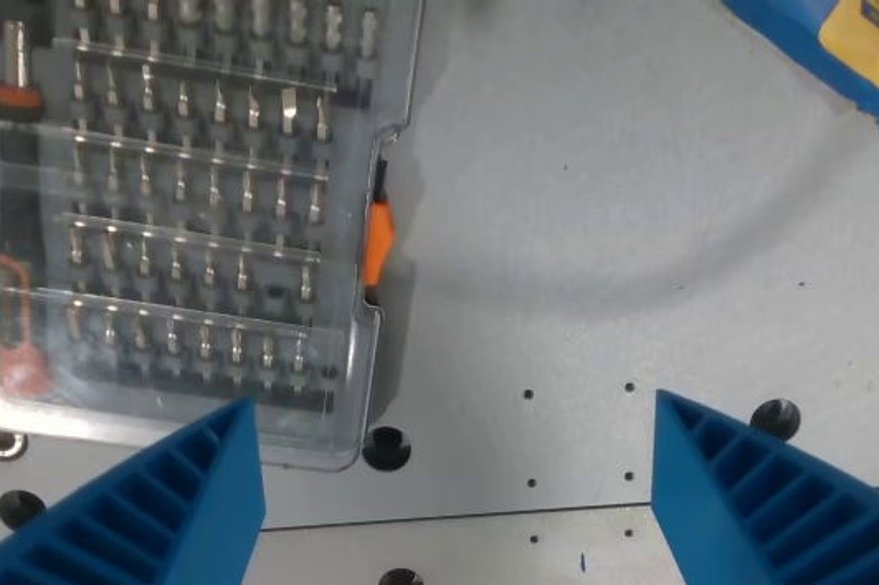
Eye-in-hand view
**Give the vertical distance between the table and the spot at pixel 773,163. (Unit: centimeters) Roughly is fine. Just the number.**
0

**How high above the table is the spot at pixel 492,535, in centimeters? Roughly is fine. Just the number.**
0

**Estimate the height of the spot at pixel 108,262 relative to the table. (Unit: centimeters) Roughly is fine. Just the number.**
2

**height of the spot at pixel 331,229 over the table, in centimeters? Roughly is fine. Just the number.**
2

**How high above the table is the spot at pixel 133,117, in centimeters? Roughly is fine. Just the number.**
2

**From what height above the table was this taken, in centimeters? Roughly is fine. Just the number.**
32

